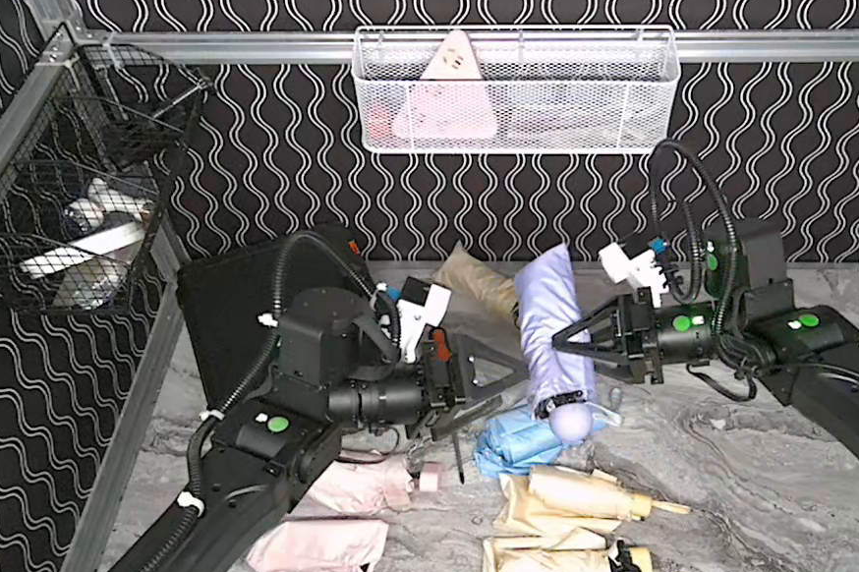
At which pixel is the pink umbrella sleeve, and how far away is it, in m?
(338, 549), 0.874 m
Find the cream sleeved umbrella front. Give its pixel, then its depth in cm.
(553, 499), 91.9 cm
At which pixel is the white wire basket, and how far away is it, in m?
(587, 105), 0.970 m
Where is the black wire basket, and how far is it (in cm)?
(63, 213), 85.7 cm
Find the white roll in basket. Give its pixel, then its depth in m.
(103, 222), 0.874 m
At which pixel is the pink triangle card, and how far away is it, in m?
(449, 101), 0.883 m
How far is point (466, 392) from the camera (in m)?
0.63
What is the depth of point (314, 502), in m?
0.93
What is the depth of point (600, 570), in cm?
85.3
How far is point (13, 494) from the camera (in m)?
0.85
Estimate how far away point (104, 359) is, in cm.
104.9
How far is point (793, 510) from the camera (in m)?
0.96
